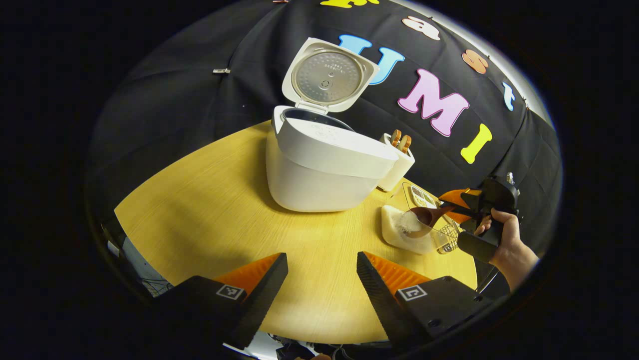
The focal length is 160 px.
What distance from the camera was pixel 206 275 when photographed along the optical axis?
140 millimetres

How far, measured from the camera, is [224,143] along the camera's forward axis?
0.384 meters

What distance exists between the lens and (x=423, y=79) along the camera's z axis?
46.5 centimetres

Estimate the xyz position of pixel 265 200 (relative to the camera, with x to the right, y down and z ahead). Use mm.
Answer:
(-109, 39, 301)

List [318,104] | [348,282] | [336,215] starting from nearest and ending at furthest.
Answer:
1. [348,282]
2. [336,215]
3. [318,104]

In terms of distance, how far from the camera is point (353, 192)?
275 millimetres

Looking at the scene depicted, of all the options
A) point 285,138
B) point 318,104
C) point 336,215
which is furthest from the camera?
point 318,104

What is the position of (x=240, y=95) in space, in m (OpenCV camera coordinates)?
(-0.398, -0.491, 0.606)

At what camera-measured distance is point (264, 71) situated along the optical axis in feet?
1.783

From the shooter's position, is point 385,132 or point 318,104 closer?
point 318,104

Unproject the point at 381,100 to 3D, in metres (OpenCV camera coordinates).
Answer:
(0.270, -0.416, 0.587)

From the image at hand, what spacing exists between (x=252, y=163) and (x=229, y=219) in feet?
0.605

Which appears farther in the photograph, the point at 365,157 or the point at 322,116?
the point at 322,116

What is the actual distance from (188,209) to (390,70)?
872mm

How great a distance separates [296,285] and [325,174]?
0.195 meters

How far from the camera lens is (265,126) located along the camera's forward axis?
0.564m

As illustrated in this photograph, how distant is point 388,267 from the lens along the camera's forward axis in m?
0.107

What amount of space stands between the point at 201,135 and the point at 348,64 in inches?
30.55

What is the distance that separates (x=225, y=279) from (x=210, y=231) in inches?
6.19

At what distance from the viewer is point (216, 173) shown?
0.296 metres

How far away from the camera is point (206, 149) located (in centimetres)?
33.5

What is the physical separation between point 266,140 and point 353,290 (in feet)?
1.673

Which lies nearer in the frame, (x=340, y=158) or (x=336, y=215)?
(x=340, y=158)
